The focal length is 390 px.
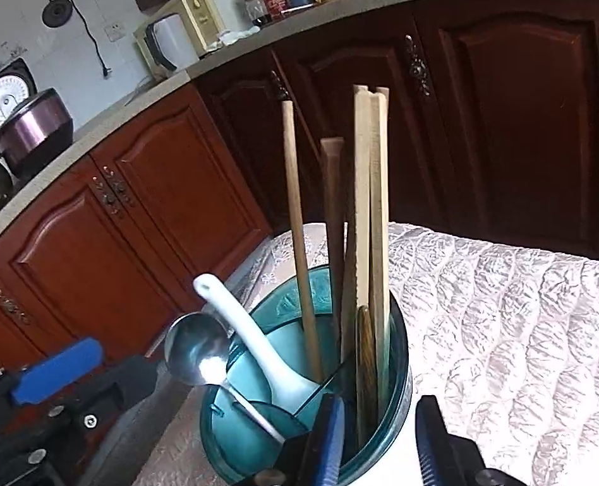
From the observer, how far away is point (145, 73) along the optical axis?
63.74 inches

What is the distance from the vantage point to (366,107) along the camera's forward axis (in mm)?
151

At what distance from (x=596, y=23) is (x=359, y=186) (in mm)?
680

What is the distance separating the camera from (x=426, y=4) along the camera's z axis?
651 millimetres

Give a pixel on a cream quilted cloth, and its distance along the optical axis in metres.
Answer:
(590, 364), 0.204 metres

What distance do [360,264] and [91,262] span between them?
1102 millimetres

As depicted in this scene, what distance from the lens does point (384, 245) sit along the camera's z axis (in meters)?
0.165

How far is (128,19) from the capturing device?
1499mm

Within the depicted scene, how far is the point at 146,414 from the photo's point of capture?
3.872ft

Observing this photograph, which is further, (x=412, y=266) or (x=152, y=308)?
(x=152, y=308)

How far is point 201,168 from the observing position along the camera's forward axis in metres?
1.307

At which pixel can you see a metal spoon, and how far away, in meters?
[195,342], 0.201 meters

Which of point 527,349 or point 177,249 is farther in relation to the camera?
point 177,249

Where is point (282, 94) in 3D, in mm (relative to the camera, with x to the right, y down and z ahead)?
(-61, -425, 1056)

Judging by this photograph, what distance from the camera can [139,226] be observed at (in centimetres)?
116.8

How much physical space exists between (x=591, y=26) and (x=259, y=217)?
4.211ft

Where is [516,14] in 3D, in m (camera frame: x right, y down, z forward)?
(0.369, -0.452, 0.553)

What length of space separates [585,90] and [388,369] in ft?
2.345

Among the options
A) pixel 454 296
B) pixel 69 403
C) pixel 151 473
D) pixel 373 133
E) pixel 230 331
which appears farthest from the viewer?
pixel 151 473
